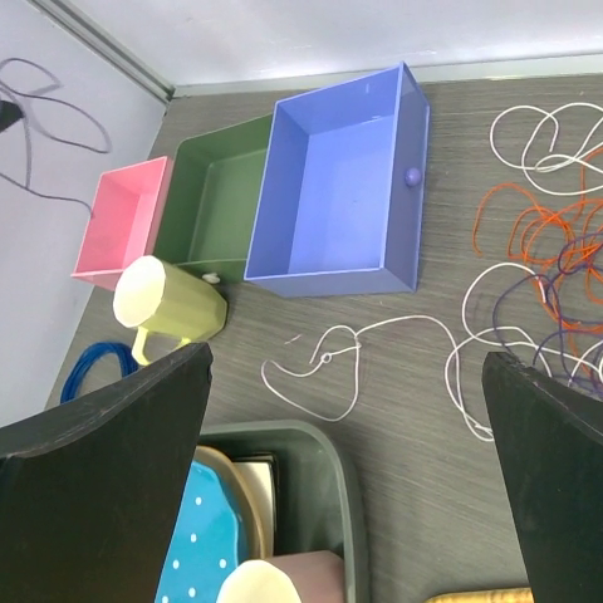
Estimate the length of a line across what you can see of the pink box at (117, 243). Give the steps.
Actual size ≈ 18.4 cm
Edge pixels: (104, 288), (141, 164)
Size in the image = √((141 - 104)² + (288 - 164)²) = 129 px
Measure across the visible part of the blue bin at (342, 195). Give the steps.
Actual size ≈ 18.1 cm
Edge pixels: (264, 174), (422, 186)
Size in the image = √((422 - 264)² + (186 - 174)²) = 158 px
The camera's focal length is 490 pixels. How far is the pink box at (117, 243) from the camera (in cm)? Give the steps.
Depth = focal length · actual size / size in the image = 490 · 18.4 / 129 = 69.9 cm
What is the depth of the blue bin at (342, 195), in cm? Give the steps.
Depth = focal length · actual size / size in the image = 490 · 18.1 / 158 = 56.1 cm
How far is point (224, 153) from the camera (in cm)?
69.4
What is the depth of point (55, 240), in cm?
79.4
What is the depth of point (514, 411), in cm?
12.1
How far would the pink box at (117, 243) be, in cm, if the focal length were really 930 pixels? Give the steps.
Depth = focal length · actual size / size in the image = 930 · 18.4 / 129 = 132.7 cm
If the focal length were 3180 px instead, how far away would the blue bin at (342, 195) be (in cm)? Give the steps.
Depth = focal length · actual size / size in the image = 3180 · 18.1 / 158 = 364.3 cm
